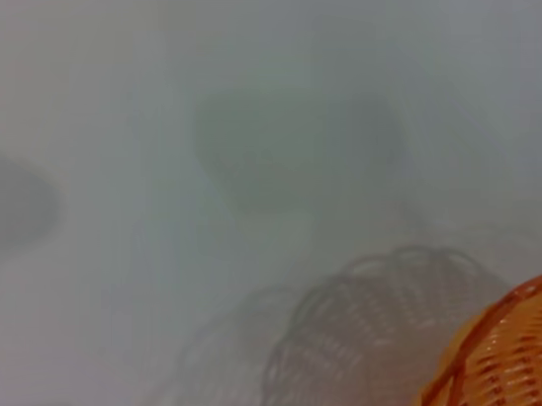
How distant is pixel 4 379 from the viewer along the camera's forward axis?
6.95 inches

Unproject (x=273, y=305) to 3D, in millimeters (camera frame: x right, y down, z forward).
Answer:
(1, 40, 235)

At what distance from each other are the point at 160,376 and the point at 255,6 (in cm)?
16.9

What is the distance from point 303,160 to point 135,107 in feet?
0.255

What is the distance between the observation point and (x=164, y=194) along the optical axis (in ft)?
0.733

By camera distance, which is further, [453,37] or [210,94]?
[453,37]

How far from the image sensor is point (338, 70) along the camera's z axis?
294mm

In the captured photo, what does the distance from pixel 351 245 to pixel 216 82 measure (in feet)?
0.301

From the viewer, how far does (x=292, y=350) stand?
0.233 metres

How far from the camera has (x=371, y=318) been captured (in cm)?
26.0

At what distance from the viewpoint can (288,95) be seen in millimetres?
272

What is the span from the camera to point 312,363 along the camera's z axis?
0.237 m

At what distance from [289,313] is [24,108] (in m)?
0.123

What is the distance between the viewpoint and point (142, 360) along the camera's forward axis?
0.658 ft

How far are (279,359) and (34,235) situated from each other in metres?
0.100

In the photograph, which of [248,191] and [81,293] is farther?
[248,191]

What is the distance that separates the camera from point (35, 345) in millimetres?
184

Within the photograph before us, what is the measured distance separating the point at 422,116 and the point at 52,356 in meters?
0.218

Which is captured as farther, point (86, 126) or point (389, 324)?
point (389, 324)

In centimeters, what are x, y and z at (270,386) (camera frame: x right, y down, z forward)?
(0.0, 6.8, 22.3)

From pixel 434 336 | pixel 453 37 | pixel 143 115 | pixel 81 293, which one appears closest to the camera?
pixel 81 293

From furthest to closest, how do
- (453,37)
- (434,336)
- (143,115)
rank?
1. (453,37)
2. (434,336)
3. (143,115)

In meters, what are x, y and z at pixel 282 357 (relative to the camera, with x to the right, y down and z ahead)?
(0.004, 0.059, 0.230)
